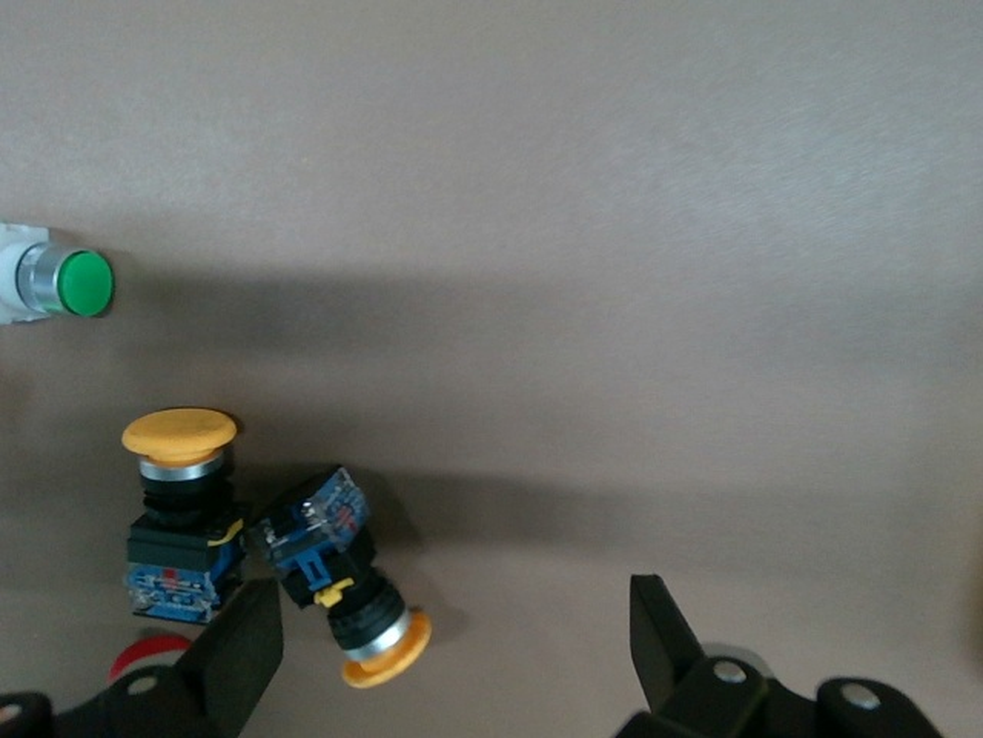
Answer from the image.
Question: What lateral direction in this image must the green button near <86, 272> travel to become aligned with the gripper?
Answer: Right.

Question: Left or right: in which direction does the yellow button near <182, 437> need to move to be horizontally centred, with the camera kept still?
Answer: Right.

Question: Direction in the image for moving the yellow button near <182, 437> to the green button near <86, 272>? Answer up or down.
Answer: Up.

